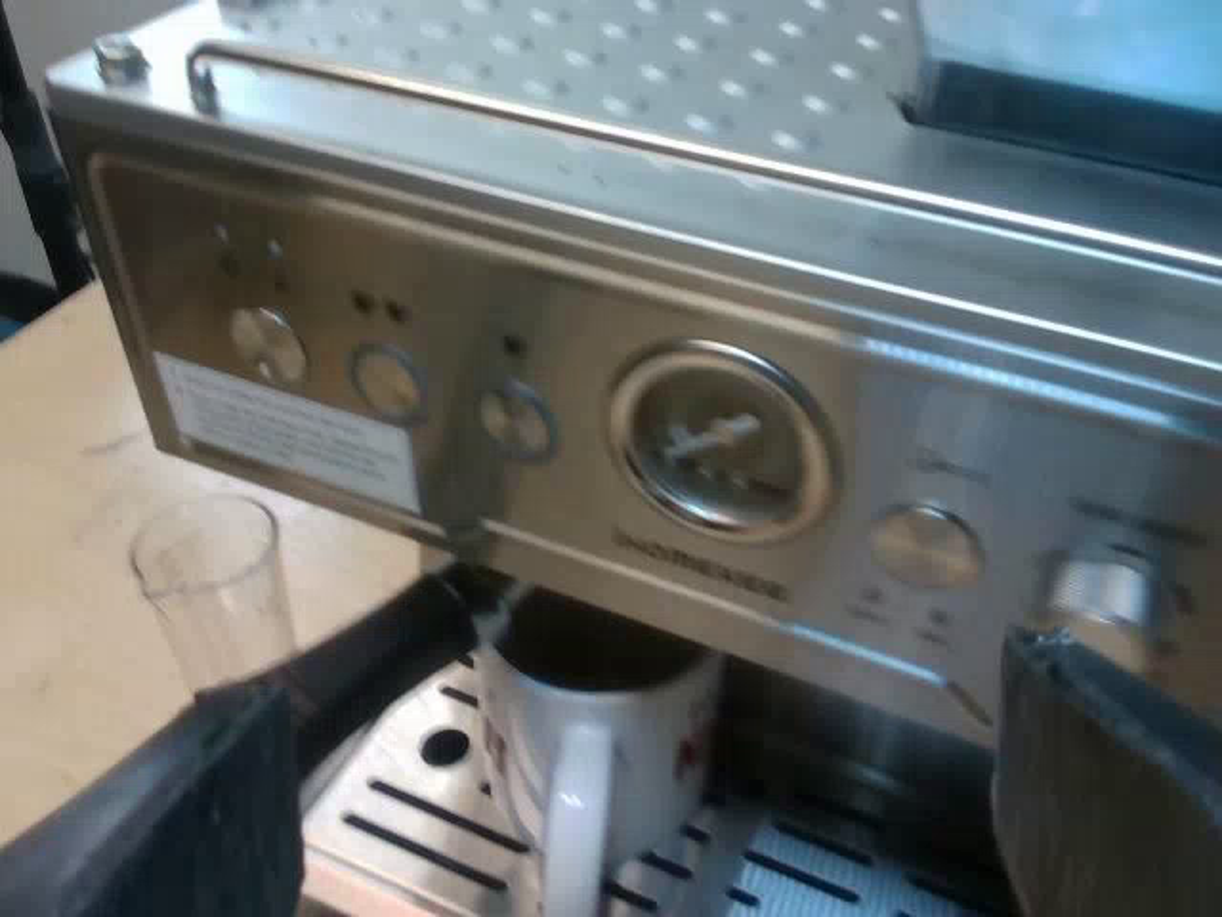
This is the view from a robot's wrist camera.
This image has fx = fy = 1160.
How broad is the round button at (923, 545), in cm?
2.0 cm
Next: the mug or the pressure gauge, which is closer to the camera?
The pressure gauge
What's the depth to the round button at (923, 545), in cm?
21.7 cm
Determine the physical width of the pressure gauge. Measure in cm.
4.5 cm
